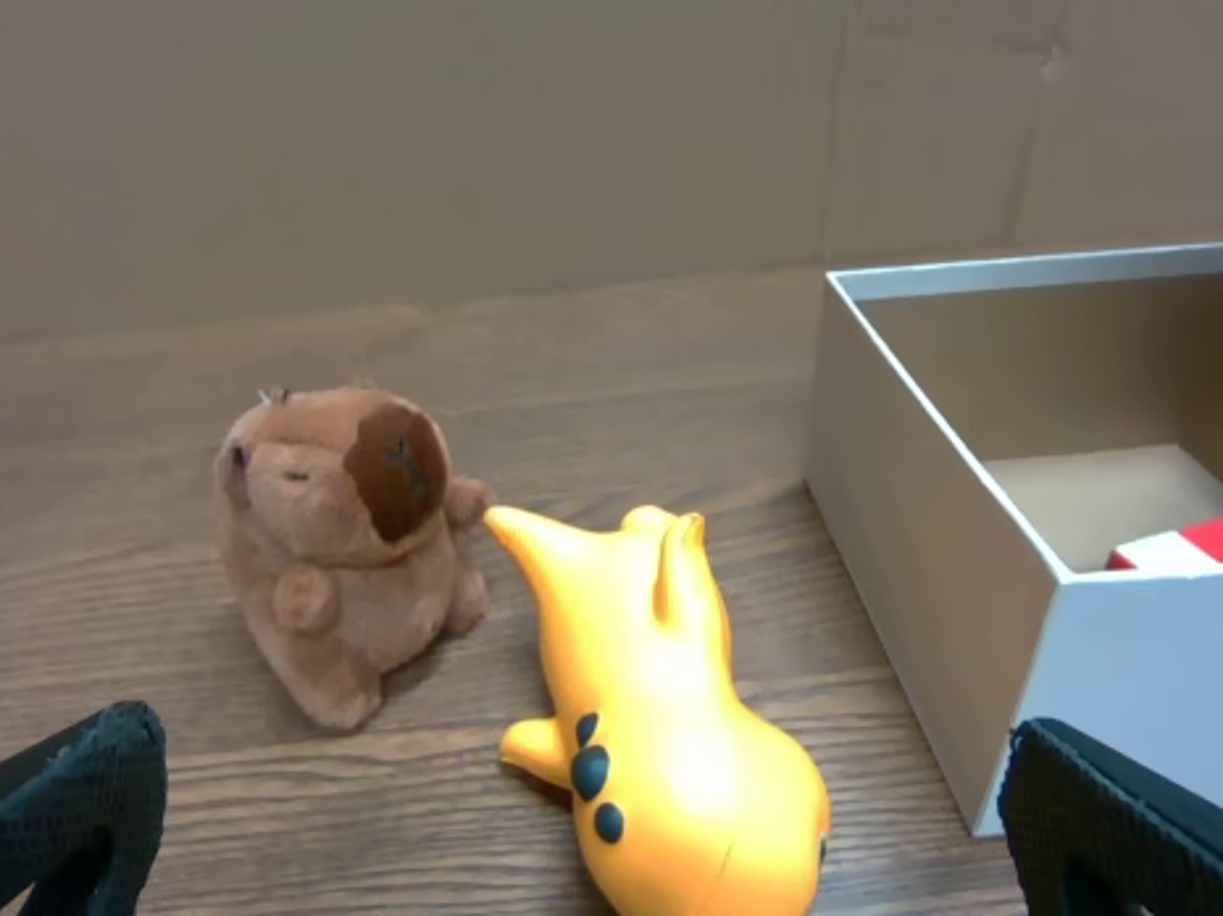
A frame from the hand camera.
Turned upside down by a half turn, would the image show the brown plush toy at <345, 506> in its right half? Yes.
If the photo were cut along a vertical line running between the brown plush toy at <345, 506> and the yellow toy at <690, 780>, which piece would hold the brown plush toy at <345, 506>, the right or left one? Left.
